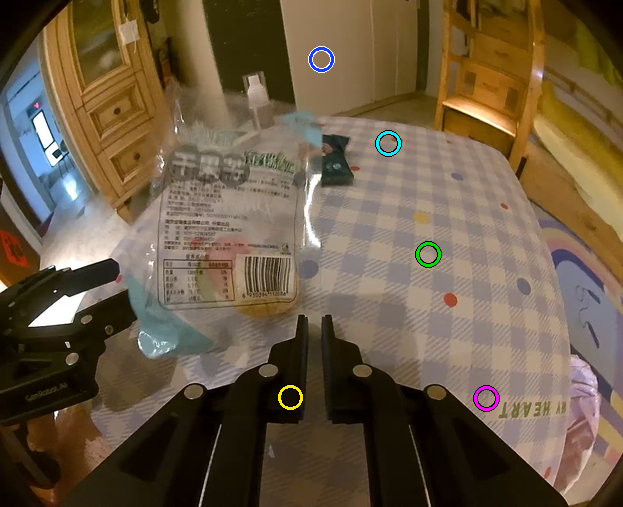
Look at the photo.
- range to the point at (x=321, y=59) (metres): 0.95
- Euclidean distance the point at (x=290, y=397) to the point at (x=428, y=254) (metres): 0.13
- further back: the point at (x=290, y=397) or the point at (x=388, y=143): point at (x=388, y=143)
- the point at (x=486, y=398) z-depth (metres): 0.09
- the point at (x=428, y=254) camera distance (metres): 0.15
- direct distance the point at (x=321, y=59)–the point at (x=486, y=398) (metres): 1.46
